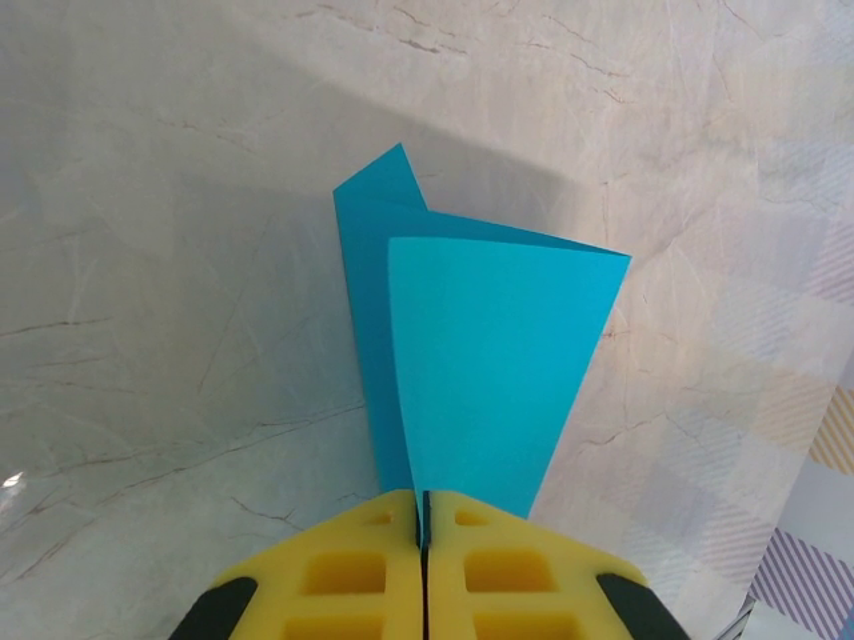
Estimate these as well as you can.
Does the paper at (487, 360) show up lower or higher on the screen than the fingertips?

higher

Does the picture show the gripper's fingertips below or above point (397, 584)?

above

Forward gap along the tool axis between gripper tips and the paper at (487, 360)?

about 58 mm

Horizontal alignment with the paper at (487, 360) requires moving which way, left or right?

right

